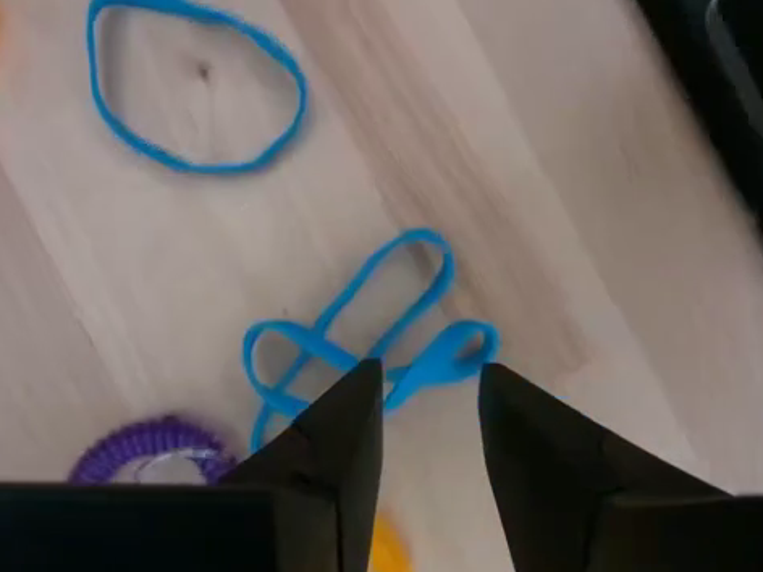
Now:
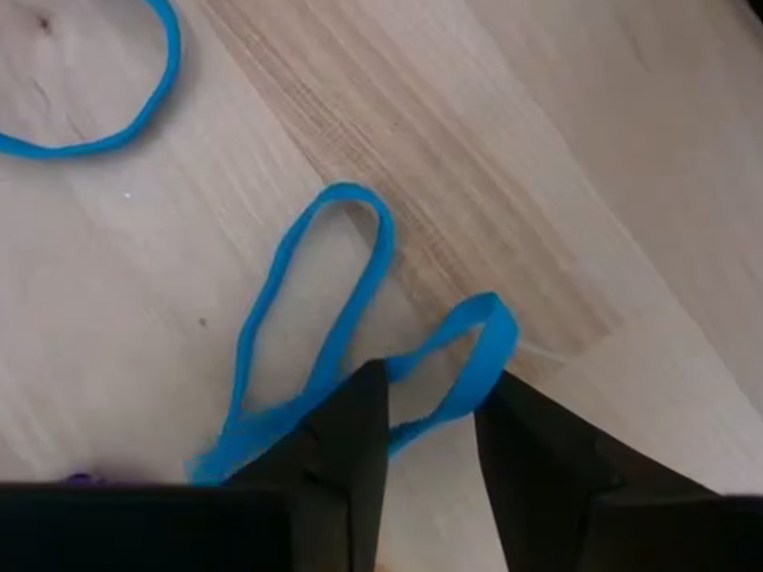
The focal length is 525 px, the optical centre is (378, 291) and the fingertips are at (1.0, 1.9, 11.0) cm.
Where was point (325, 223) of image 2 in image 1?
[396, 256]
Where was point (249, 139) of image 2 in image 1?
[345, 183]
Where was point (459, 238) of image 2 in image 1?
[488, 281]
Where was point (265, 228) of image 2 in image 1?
[347, 251]
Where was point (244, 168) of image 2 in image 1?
[338, 204]
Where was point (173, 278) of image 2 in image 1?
[269, 277]
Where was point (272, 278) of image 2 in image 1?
[347, 289]
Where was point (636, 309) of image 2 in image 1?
[607, 349]
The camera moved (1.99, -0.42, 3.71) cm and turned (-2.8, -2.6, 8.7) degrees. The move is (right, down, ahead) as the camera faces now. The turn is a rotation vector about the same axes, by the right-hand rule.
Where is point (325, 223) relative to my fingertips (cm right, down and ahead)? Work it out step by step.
Match in image 1: (396, 256)
Lens distortion: small
Without the rotation = (396, 256) rotated by (2.8, 2.6, -8.7) degrees = (412, 226)
Parallax in x = 412 - 325 = 87 px
Pixels from centre = 412 - 378 = 34 px
Depth = (focal length * move right - pixels from centre * move ahead) / parallax = (525 * 1.99 - 34 * 3.71) / 87 = (1044.75 - 126.14) / 87 = 918.61 / 87 = 10.6 cm
Right of the camera = (x - centre x) * depth / focal length = (325 - 378) * 10.6 / 525 = -1.1 cm
Down from the camera = (y - centre y) * depth / focal length = (223 - 291) * 10.6 / 525 = -1.4 cm
Offset = (right, down, depth) - fingertips = (-1.1, -1.4, 10.6) - (1.0, 1.9, 11.0) = (-2.1, -3.3, -0.4) cm
Between the fingers? no
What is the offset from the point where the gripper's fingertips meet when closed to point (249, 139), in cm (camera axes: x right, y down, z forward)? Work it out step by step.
Match in image 1: (345, 183)
Lens distortion: small
Without the rotation = (345, 183) rotated by (2.8, 2.6, -8.7) degrees = (351, 161)
Parallax in x = 351 - 249 = 102 px
Pixels from centre = 351 - 378 = -27 px
Depth = (focal length * move right - pixels from centre * move ahead) / parallax = (525 * 1.99 - (-27) * 3.71) / 102 = (1044.75 - (-100.17)) / 102 = 1144.92 / 102 = 11.2 cm
Right of the camera = (x - centre x) * depth / focal length = (249 - 378) * 11.2 / 525 = -2.8 cm
Down from the camera = (y - centre y) * depth / focal length = (139 - 291) * 11.2 / 525 = -3.2 cm
Offset = (right, down, depth) - fingertips = (-2.8, -3.2, 11.2) - (1.0, 1.9, 11.0) = (-3.8, -5.1, 0.2) cm
Between the fingers? no
